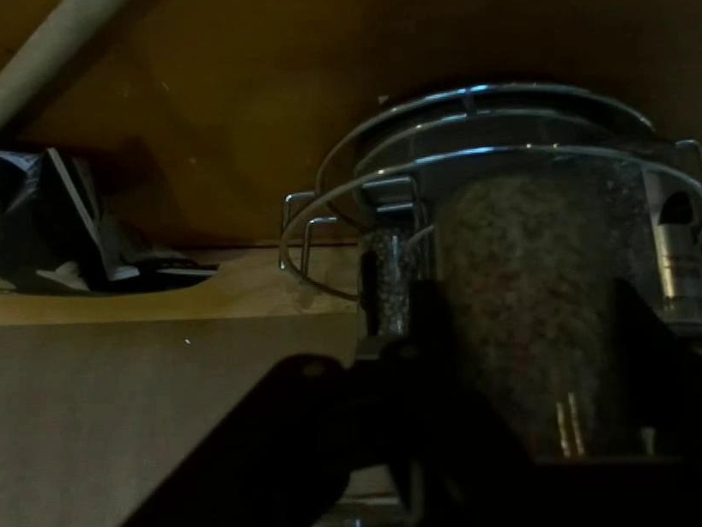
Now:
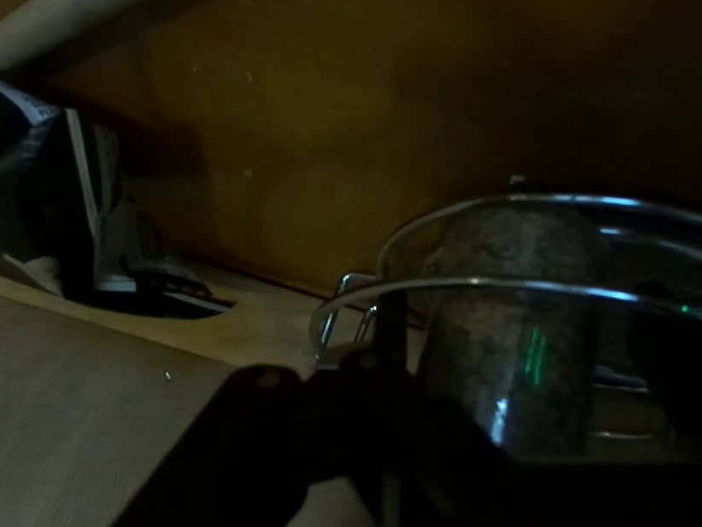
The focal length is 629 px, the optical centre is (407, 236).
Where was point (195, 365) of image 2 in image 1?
[206, 328]
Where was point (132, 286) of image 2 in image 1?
[135, 271]
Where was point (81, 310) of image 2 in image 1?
[101, 310]
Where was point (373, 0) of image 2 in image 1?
[230, 8]
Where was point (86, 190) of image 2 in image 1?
[79, 205]
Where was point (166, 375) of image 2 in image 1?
[187, 341]
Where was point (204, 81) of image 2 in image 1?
[135, 101]
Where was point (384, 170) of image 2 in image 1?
[289, 124]
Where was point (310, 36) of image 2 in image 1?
[197, 45]
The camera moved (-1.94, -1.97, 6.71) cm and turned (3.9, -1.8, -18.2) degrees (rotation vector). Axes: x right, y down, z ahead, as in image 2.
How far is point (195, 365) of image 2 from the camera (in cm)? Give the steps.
Same point in image 1: (206, 328)
Lens distortion: small
Without the rotation = (206, 328) rotated by (-3.9, 1.8, 18.2) degrees = (200, 306)
Disparity in y = 306 − 365 = -59 px
Pixels from centre = 306 − 236 = 70 px
Depth = (focal length × move down − pixels from centre × move ahead) ÷ disparity = (629 × (-1.97) − 70 × 6.71) ÷ (-59) = (-1239.13 − 469.7) ÷ (-59) = -1708.83 ÷ (-59) = 29.0 cm
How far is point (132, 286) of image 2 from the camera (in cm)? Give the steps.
Same point in image 1: (135, 271)
Lens distortion: small
Without the rotation = (135, 271) rotated by (-3.9, 1.8, 18.2) degrees = (153, 230)
Disparity in y = 230 − 286 = -56 px
Pixels from centre = 230 − 236 = -6 px
Depth = (focal length × move down − pixels from centre × move ahead) ÷ disparity = (629 × (-1.97) − (-6) × 6.71) ÷ (-56) = (-1239.13 − (-40.26)) ÷ (-56) = -1198.87 ÷ (-56) = 21.4 cm
